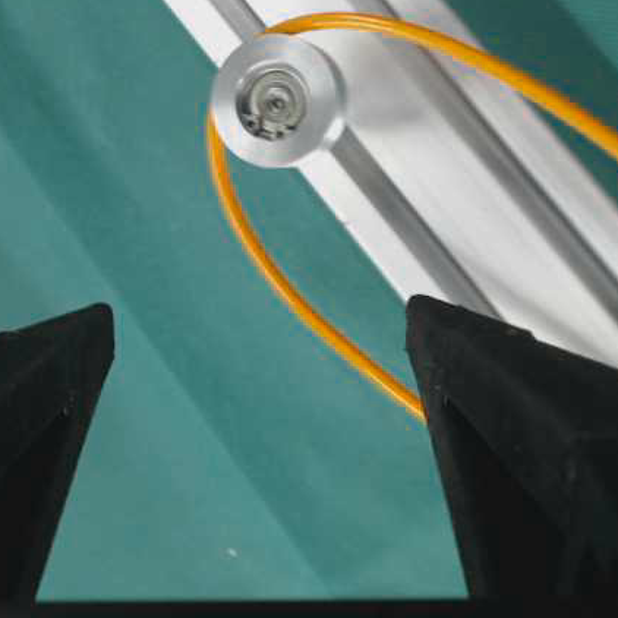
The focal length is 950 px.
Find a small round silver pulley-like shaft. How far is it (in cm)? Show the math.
Pixel: (276, 104)
Edge pixels: (217, 127), (337, 73)
Size in pixels = √((337 - 217)² + (127 - 73)²) = 132 px
True size ≈ 3.2 cm
Distance = focal length × true size / size in pixels = 950 × 3.2 / 132 = 23.0 cm
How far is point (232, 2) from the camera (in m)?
0.281
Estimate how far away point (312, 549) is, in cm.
31.8
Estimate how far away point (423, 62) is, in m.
0.263
